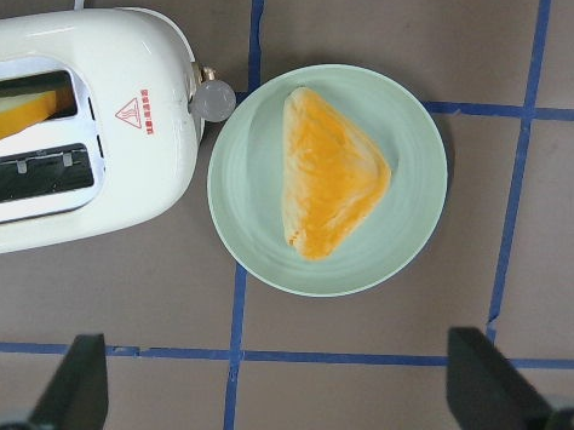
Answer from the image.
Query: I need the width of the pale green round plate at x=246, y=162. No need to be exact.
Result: 8 in
